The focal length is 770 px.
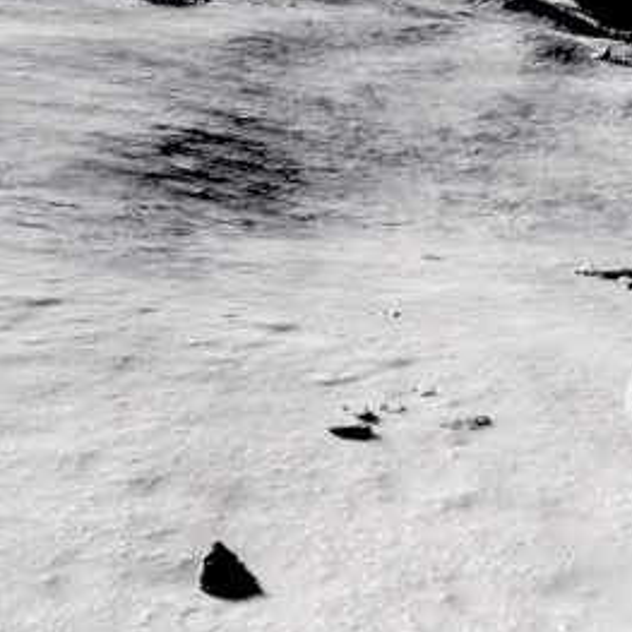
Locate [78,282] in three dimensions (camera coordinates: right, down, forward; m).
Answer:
(-5.92, -0.84, 19.01)

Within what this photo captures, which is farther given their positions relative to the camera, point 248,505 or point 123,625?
point 248,505

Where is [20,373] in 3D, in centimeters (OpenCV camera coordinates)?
(-507, 98, 1309)

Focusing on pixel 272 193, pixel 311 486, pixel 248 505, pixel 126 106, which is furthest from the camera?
pixel 126 106

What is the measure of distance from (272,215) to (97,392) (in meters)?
22.6

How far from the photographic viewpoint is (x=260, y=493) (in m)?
10.2

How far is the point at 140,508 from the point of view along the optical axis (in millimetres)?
9535

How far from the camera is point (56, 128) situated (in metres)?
36.5

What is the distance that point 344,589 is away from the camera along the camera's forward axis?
8253 millimetres

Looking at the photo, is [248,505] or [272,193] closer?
[248,505]

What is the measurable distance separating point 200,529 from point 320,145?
48.2 metres

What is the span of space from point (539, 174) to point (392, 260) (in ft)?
126

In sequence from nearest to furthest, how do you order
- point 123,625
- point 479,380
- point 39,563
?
point 123,625
point 39,563
point 479,380

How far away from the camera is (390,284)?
84.7ft

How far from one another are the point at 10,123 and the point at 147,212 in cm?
1213

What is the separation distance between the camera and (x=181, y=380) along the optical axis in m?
14.0

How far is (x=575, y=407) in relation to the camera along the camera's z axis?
14.6 m

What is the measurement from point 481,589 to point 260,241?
21925 millimetres

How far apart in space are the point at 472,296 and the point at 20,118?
24230 mm

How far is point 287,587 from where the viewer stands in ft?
26.9

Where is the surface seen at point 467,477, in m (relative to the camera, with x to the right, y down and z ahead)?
(2.20, 2.35, 11.25)

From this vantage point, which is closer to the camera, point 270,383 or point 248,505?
point 248,505

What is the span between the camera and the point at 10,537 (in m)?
8.62
